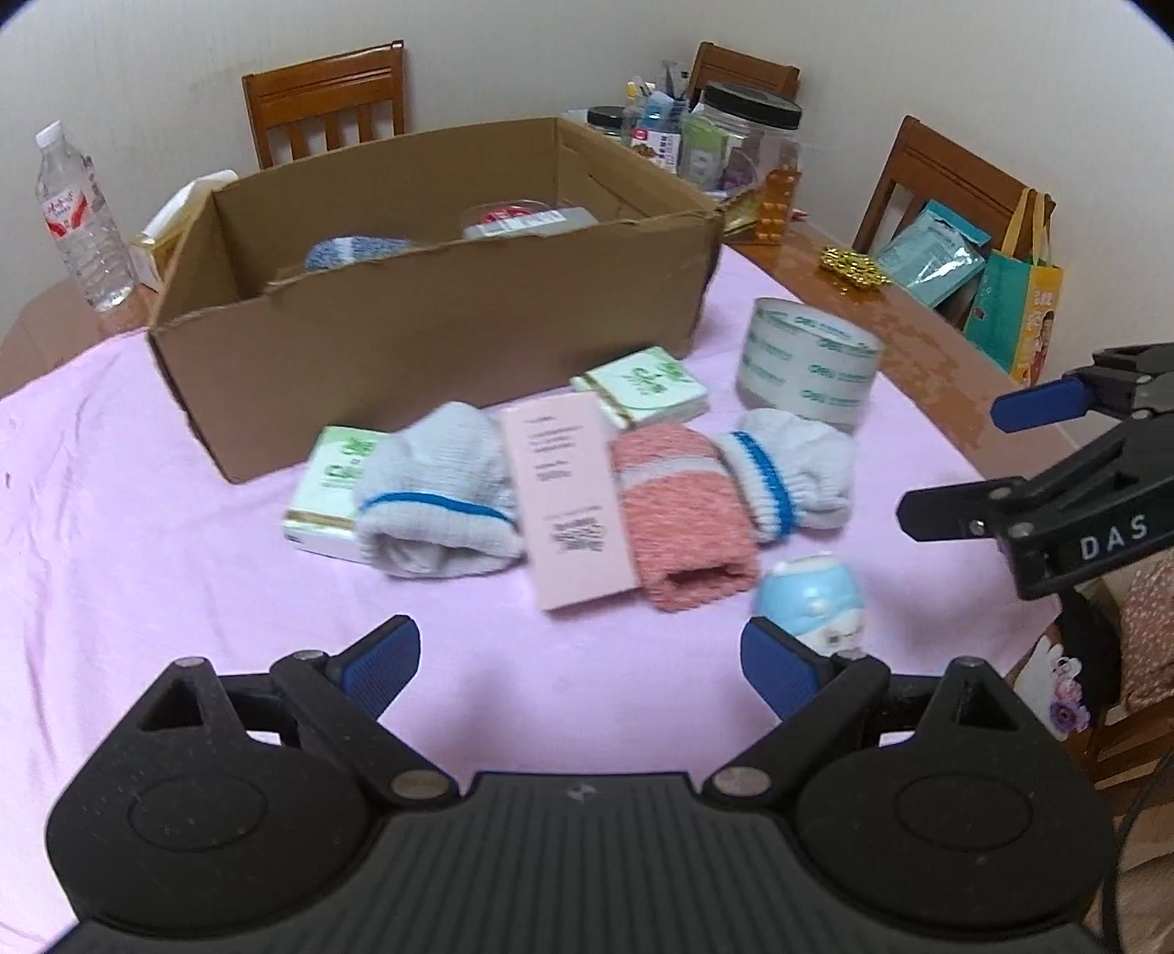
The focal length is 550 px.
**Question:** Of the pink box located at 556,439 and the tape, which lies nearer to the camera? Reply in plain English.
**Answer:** Of the tape and the pink box located at 556,439, the one nearer the lens is the pink box.

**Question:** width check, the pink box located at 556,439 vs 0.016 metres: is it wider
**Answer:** yep

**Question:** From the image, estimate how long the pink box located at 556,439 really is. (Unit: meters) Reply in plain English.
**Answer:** The length of the pink box located at 556,439 is about 0.076 metres.

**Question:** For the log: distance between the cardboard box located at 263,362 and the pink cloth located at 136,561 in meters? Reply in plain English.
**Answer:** Straight-line distance, the cardboard box located at 263,362 to the pink cloth located at 136,561: 0.130 metres.

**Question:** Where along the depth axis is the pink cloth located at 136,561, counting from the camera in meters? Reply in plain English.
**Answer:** The camera is separated from the pink cloth located at 136,561 by 0.213 metres.

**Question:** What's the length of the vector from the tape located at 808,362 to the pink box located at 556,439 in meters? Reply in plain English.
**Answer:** From the tape located at 808,362 to the pink box located at 556,439 it is 0.143 metres.

